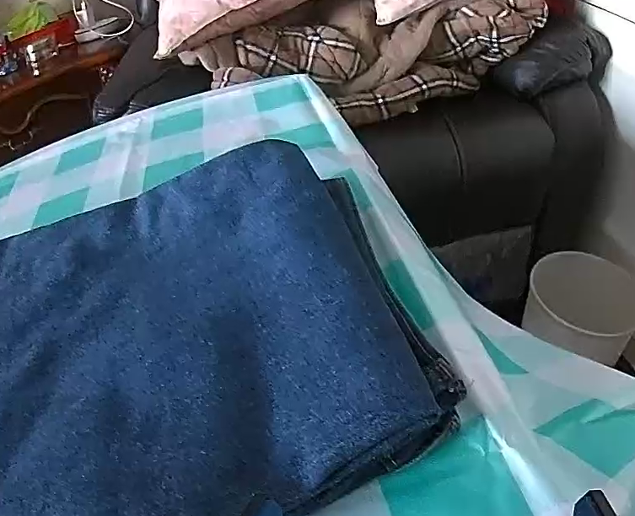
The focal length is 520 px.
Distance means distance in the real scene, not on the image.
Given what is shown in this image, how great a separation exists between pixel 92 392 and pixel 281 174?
14.9cm

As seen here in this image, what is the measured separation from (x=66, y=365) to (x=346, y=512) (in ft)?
0.514

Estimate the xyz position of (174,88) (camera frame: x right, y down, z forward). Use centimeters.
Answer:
(-22.1, -25.8, 73.4)

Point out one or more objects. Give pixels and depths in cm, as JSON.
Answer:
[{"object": "pants", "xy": [134, 371], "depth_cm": 22.4}, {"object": "cloth", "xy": [454, 514], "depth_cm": 18.2}, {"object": "white bin", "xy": [585, 308], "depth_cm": 90.3}]

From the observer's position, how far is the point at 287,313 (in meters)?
0.230

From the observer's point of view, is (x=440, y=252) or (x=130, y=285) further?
(x=440, y=252)

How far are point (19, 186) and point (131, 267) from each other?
0.316m

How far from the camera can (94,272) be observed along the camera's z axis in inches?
11.21

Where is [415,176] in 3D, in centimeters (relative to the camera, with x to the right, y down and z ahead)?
(14.4, -12.6, 77.7)

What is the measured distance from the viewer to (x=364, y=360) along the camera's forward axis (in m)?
0.195

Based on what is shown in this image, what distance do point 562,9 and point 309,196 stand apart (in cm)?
88.9

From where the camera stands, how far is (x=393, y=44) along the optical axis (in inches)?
30.54

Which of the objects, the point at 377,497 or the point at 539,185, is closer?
the point at 377,497

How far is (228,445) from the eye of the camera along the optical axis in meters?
0.187

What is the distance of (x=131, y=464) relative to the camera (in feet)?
0.610

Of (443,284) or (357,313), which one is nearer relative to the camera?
(357,313)

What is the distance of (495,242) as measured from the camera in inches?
34.78

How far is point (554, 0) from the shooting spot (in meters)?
0.876
